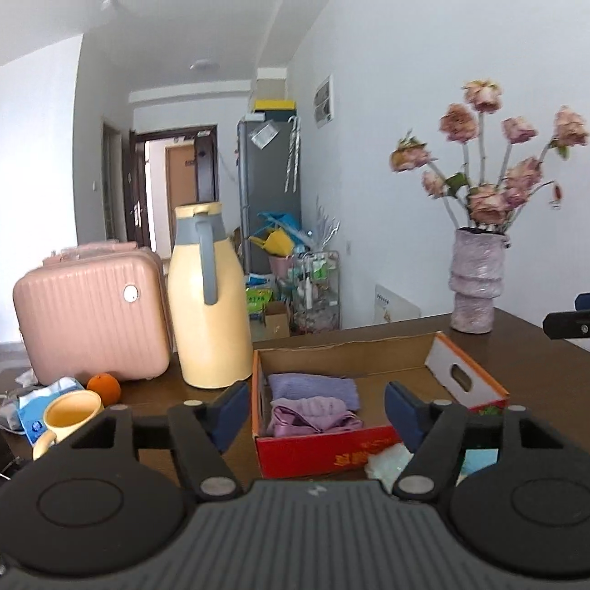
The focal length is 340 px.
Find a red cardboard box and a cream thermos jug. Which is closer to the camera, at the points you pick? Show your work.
Red cardboard box: at (428, 363), depth ≈ 60.7 cm
Cream thermos jug: at (206, 283), depth ≈ 48.3 cm
Comparison: 48.3 < 60.7
Closer to the camera: cream thermos jug
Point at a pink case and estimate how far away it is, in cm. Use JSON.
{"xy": [95, 314], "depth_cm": 49.8}
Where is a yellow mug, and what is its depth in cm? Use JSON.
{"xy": [72, 408], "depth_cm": 37.8}
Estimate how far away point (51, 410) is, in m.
0.351
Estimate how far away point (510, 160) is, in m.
0.782
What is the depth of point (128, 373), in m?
0.550
